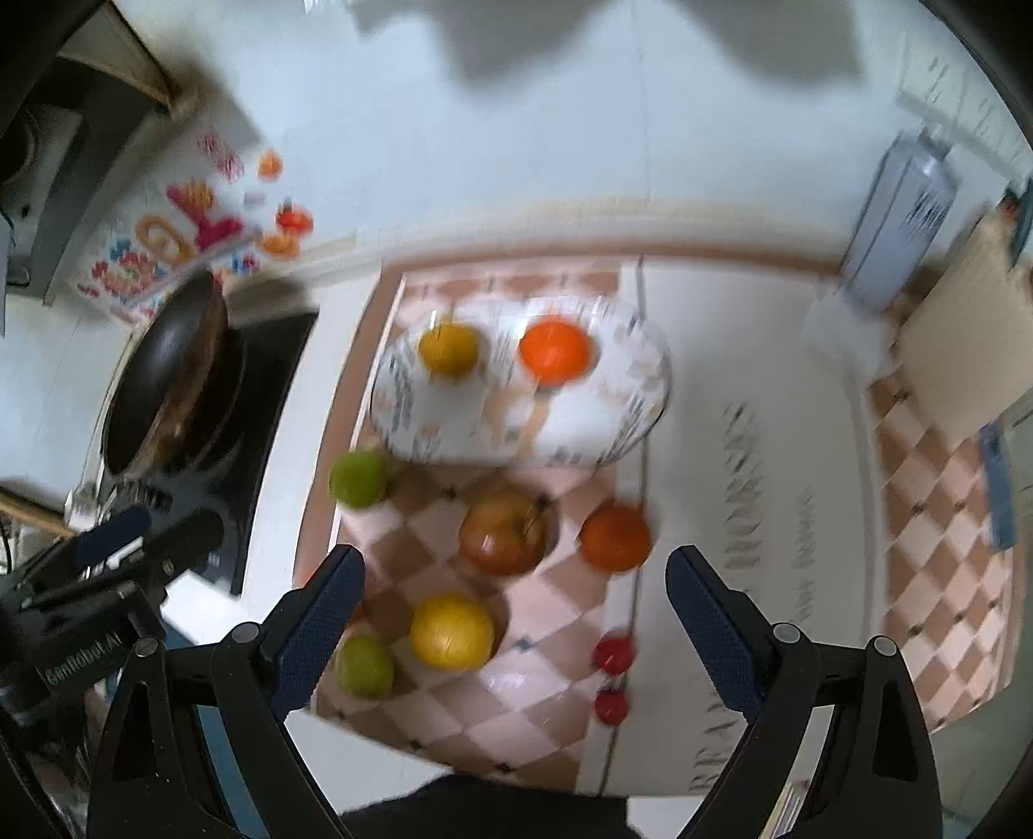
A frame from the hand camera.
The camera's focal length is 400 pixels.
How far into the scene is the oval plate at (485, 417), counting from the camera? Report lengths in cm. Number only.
36.5
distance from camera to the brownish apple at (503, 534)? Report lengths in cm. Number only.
27.4
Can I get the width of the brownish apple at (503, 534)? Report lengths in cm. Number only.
6.6
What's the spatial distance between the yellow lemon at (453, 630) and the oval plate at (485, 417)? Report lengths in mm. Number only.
189
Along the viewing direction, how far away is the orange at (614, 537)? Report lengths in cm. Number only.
26.0
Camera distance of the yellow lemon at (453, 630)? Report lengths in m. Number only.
0.259
